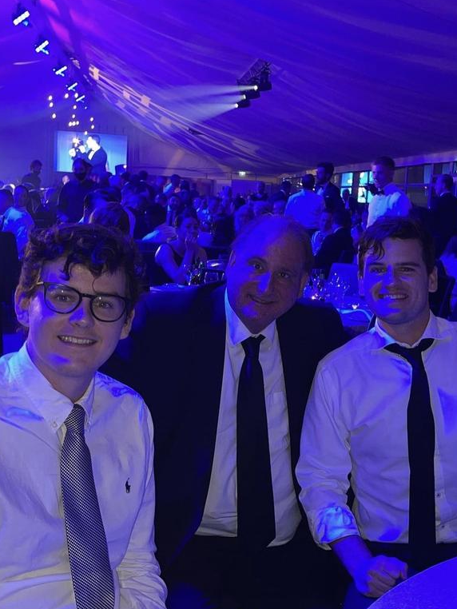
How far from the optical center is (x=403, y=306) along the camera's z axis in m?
1.75

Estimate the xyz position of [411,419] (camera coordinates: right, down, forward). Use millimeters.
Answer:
(481, 304, 1709)

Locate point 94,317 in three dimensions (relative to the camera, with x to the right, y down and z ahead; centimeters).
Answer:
(-27, 3, 129)

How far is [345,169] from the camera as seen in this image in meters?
19.8

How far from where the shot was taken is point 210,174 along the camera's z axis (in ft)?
83.4

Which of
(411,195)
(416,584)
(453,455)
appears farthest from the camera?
(411,195)

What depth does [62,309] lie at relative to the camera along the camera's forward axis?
1292mm

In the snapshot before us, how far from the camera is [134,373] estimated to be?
72.4 inches

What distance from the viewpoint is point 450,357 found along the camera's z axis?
1795mm

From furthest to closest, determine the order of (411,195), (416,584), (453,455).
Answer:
(411,195)
(453,455)
(416,584)

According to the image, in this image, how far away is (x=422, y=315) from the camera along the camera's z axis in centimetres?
179

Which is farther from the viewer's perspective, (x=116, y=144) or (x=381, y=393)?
(x=116, y=144)

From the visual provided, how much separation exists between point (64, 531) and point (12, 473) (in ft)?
0.49

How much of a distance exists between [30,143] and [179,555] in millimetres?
20774

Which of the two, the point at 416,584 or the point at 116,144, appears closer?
the point at 416,584

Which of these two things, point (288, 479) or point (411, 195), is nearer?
point (288, 479)

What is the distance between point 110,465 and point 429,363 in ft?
3.06

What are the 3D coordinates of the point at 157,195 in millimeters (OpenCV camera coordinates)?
(-1109, -1711, 10077)

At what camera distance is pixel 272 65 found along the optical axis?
8.10 m

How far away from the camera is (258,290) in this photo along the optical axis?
1829 mm

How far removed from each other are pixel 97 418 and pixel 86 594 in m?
0.33

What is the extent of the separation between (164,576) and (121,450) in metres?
0.60

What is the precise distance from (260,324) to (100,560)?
827 millimetres
